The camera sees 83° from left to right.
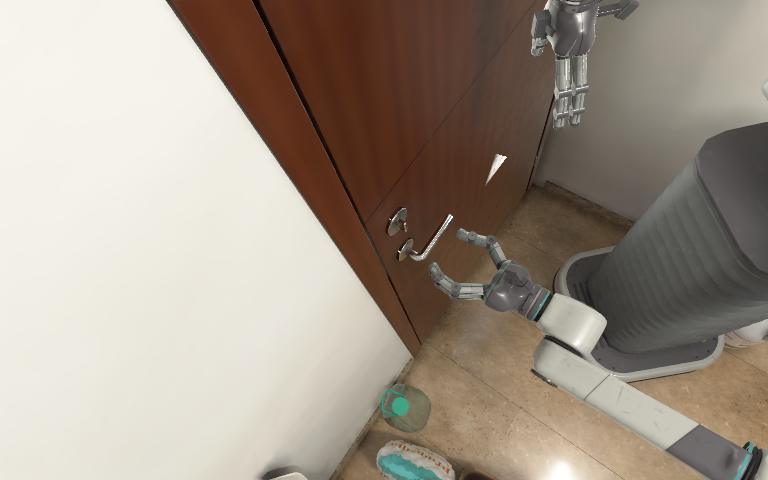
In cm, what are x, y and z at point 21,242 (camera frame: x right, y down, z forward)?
(-23.9, 0.2, 28.6)

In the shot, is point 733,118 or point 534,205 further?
point 534,205

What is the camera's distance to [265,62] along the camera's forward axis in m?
0.372

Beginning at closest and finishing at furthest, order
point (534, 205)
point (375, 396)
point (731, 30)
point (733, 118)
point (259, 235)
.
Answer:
point (259, 235) → point (731, 30) → point (733, 118) → point (375, 396) → point (534, 205)

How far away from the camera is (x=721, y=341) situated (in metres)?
1.452

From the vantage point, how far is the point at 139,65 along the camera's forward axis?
29.1cm

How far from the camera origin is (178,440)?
22.91 inches

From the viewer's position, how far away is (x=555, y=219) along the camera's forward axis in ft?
6.483

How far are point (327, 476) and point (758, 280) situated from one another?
4.709 feet

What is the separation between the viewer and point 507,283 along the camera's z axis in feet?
2.334

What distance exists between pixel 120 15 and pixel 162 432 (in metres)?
0.480

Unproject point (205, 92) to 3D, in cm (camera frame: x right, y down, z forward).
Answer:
(-14.1, -11.7, 34.3)

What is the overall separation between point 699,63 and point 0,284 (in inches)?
57.18

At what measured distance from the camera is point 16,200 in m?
0.271

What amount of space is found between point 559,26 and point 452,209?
24.17 inches

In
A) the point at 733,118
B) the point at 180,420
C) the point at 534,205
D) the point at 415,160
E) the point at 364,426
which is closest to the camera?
the point at 180,420

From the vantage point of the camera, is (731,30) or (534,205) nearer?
(731,30)

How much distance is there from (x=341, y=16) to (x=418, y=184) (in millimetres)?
436

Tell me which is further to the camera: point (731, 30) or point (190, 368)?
point (731, 30)

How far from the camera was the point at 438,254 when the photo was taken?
125.2 centimetres

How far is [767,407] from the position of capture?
5.163ft

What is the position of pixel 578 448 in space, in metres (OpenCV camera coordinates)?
(0.725, 0.777, 1.617)

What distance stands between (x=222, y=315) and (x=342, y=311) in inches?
13.76
